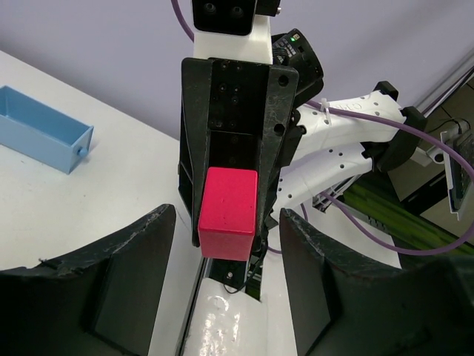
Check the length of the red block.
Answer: 5.5 centimeters
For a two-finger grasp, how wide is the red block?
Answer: 3.0 centimeters
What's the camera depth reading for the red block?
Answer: 15.7 centimeters
